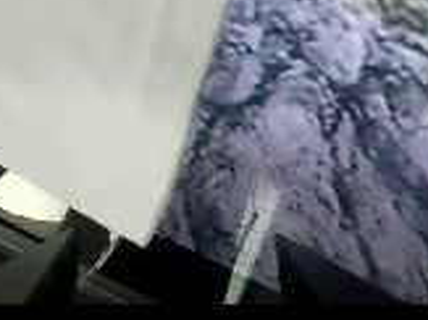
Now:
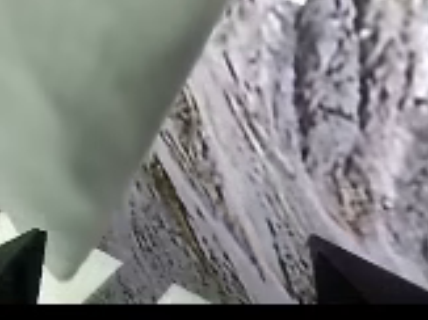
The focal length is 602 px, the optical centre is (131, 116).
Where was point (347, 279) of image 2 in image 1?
on the gripper
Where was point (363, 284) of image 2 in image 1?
on the gripper
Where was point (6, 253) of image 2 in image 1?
on the gripper
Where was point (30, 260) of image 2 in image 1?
on the gripper
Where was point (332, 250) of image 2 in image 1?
on the gripper
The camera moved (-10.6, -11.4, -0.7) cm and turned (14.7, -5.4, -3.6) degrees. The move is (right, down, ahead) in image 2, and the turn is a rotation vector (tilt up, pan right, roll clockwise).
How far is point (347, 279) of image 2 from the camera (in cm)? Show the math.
Match in image 1: it moves with the camera, so can't triangulate
Estimated depth ≈ 13.6 cm
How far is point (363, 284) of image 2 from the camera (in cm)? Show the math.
Match in image 1: it moves with the camera, so can't triangulate
Estimated depth ≈ 13.1 cm
